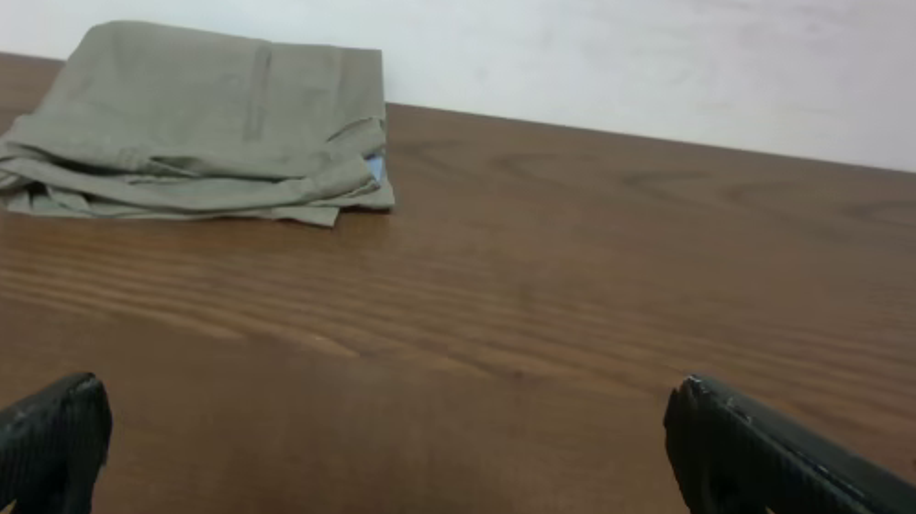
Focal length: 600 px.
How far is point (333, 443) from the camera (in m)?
0.28
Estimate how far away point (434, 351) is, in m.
0.33
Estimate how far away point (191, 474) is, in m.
0.26
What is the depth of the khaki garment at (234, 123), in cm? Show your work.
True span ≈ 27.1 cm
Edge pixels: (22, 116), (384, 129)
Span in pixels = √((384 - 22)² + (129 - 116)²) = 362 px
Distance = focal length × true span / span in pixels = 600 × 27.1 / 362 = 44.9 cm
